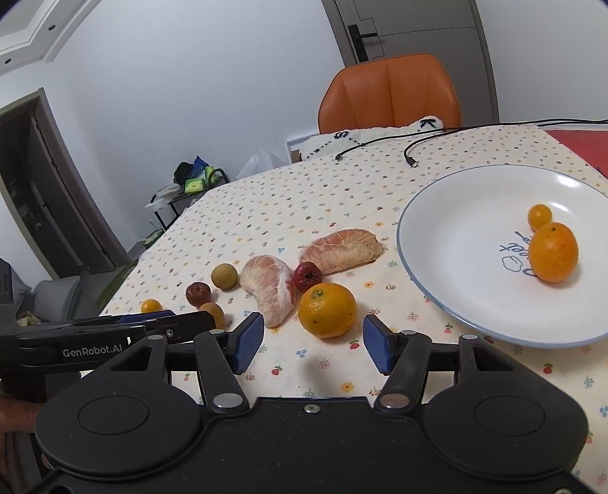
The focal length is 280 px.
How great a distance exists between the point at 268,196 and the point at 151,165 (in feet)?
6.733

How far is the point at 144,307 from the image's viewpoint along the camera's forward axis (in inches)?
10.54

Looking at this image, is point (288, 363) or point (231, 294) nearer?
point (288, 363)

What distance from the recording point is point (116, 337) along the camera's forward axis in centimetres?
12.8

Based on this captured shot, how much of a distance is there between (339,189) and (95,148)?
8.736 feet

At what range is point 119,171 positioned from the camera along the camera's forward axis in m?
2.032

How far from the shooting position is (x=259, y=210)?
0.418 meters

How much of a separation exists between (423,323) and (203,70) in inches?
77.04

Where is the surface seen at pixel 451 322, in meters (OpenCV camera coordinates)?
(0.093, 0.048, 0.171)

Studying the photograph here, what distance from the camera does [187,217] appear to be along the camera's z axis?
0.512 metres

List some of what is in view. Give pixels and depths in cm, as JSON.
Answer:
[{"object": "white plate", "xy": [426, 289], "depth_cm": 15.1}]

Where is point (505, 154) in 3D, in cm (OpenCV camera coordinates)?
(28.3, -14.2, 32.9)

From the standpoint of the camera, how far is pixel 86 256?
8.070 ft

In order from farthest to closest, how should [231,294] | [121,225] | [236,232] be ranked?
[121,225], [236,232], [231,294]

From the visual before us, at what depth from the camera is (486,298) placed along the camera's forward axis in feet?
0.553

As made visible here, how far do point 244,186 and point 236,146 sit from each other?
4.731 feet

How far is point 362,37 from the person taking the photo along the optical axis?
125.5 cm

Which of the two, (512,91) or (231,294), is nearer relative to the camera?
(231,294)
